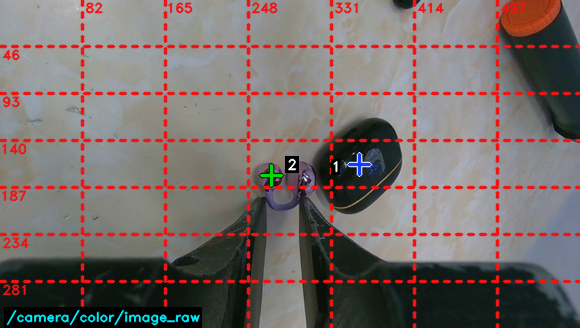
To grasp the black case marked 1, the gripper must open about 2.0 in.
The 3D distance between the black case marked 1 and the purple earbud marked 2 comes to 1.8 in.
